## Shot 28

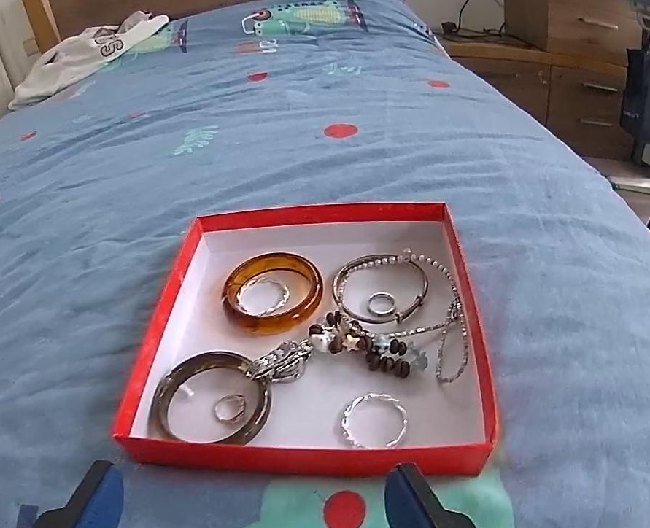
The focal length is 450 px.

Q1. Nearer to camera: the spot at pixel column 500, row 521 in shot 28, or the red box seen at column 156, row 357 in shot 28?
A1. the spot at pixel column 500, row 521 in shot 28

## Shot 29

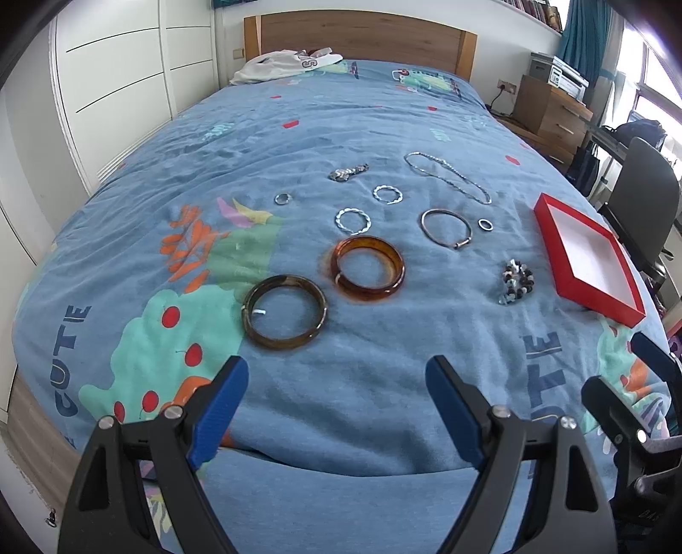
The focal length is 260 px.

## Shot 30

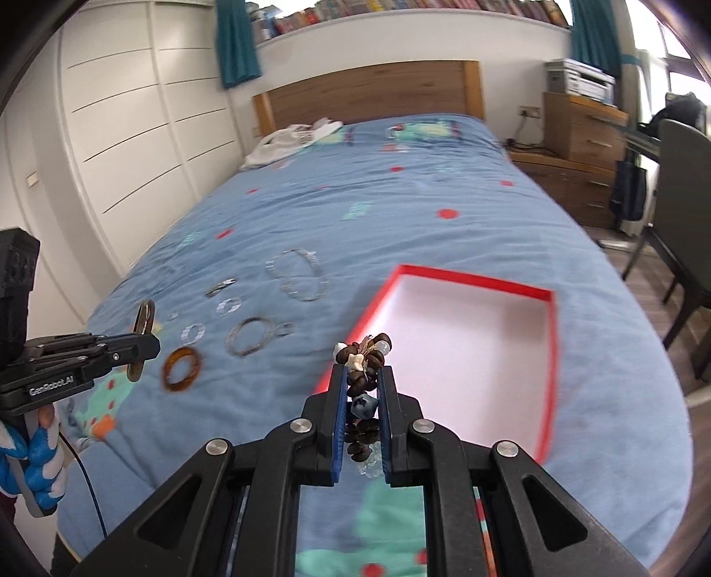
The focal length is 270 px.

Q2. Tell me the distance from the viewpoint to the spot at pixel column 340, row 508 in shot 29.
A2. 13.1 centimeters

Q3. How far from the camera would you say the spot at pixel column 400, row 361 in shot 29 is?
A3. 20.1 centimeters

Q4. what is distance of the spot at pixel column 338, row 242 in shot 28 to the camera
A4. 37.0 centimeters

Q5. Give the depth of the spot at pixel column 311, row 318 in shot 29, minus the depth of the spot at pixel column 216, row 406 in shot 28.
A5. -3.8 centimeters

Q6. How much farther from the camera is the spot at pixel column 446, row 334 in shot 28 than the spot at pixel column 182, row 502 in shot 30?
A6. 24.3 centimeters

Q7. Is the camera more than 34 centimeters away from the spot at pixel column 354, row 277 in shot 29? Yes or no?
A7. no

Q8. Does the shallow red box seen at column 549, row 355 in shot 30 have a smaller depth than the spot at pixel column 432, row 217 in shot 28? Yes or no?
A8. yes

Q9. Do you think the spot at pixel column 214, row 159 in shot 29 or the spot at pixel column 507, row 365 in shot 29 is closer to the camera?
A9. the spot at pixel column 507, row 365 in shot 29

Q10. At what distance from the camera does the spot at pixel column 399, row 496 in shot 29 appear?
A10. 13.8 centimeters

